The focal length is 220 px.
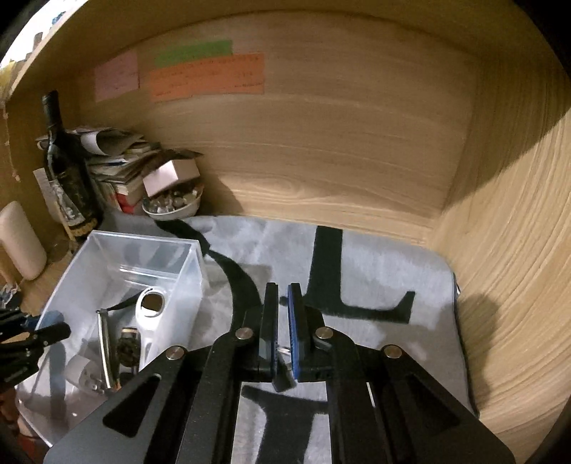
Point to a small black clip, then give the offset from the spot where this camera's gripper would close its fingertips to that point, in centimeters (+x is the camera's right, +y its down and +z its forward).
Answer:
(284, 378), offset (0.2, 9.1, 4.3)

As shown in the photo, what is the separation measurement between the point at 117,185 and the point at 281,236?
0.268 m

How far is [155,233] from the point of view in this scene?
28.6 centimetres

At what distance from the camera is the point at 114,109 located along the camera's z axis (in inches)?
10.97

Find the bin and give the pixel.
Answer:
[193,271]

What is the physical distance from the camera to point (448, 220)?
0.269 m

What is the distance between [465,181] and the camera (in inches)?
8.80

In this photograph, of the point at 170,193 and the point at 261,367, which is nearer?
the point at 261,367

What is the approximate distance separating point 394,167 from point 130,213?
1.363 feet

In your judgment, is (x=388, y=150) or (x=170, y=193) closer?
(x=388, y=150)

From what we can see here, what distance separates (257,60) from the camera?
0.220 metres

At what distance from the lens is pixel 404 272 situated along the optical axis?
260 mm

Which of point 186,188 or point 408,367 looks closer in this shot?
point 408,367

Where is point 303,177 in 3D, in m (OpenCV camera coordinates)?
(0.035, -0.093, 0.325)

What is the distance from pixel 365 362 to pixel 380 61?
30.7 cm

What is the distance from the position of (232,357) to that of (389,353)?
55mm

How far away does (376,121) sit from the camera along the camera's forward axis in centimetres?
24.4

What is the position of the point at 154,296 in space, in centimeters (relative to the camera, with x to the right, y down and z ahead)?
(-12.5, 5.7, 18.8)

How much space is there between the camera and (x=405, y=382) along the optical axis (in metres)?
0.050
